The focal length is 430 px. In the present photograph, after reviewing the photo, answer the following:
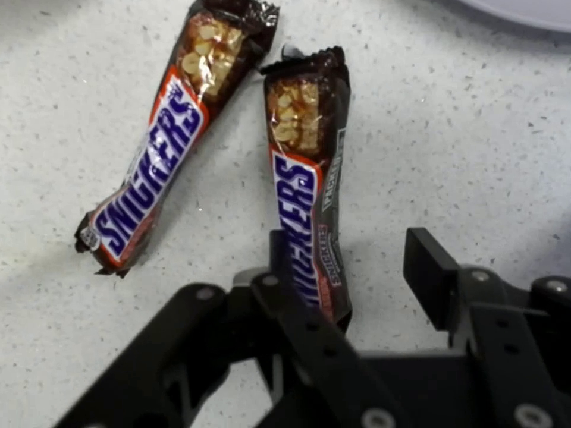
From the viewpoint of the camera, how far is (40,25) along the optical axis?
7.09 inches

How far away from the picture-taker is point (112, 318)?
233mm

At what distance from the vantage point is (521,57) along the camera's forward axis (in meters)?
0.180

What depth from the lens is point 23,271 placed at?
0.224 meters

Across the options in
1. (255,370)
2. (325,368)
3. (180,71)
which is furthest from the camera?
(255,370)

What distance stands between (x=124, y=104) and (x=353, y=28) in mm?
104

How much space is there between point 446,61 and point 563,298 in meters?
0.108

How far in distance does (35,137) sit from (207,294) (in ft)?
0.450

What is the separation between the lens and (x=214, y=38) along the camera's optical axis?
0.515 feet

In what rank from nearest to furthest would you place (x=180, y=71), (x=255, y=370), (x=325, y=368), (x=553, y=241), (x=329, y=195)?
1. (x=325, y=368)
2. (x=180, y=71)
3. (x=329, y=195)
4. (x=553, y=241)
5. (x=255, y=370)

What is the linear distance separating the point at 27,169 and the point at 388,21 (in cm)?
17.7

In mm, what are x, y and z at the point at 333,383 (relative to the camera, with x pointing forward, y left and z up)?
(78, -9, -30)

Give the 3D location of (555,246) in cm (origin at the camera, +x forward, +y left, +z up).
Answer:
(21.0, -12.7, -1.6)

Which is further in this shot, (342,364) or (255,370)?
(255,370)

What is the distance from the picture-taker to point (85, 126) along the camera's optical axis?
0.195 metres

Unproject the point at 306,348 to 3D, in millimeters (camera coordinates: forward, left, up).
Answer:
(89, -4, -27)

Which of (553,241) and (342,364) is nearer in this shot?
(342,364)

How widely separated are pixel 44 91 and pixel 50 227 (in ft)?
0.220

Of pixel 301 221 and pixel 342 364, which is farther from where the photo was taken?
pixel 301 221

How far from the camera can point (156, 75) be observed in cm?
18.6

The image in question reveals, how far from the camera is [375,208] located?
0.674 feet

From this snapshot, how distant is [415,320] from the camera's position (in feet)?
0.745

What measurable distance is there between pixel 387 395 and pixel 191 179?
0.493 feet
